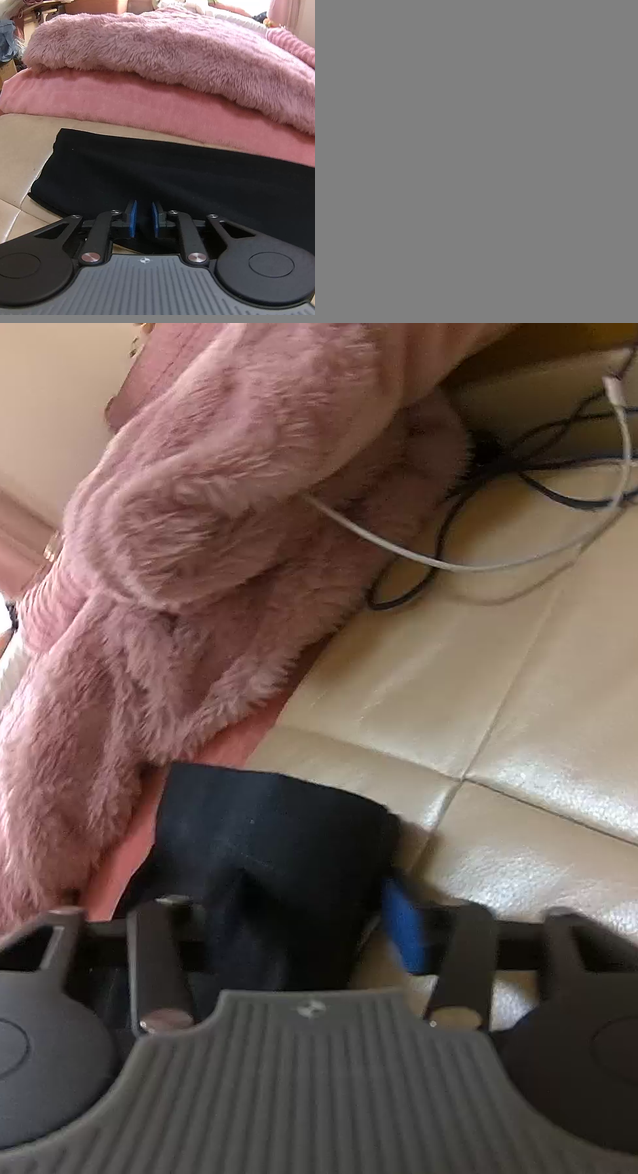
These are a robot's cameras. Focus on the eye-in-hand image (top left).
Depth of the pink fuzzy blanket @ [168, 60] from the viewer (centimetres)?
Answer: Along the camera's viewing axis, the pink fuzzy blanket @ [168, 60] is 24.6 cm out.
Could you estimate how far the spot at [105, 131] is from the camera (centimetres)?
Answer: The range from the camera to the spot at [105, 131] is 23.6 cm.
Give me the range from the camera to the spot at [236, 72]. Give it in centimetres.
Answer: From the lens, the spot at [236, 72] is about 23.9 cm away.
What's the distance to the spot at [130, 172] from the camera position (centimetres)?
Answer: The range from the camera to the spot at [130, 172] is 17.2 cm.
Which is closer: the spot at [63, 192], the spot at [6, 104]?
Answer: Looking at the spot at [63, 192] and the spot at [6, 104], what sits nearer the lens is the spot at [63, 192].
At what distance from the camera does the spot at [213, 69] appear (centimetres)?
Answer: The scene depth at the spot at [213, 69] is 24.1 cm.
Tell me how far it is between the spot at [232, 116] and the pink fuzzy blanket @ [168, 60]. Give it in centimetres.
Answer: The segment joining the spot at [232, 116] and the pink fuzzy blanket @ [168, 60] has a length of 13.1 cm.
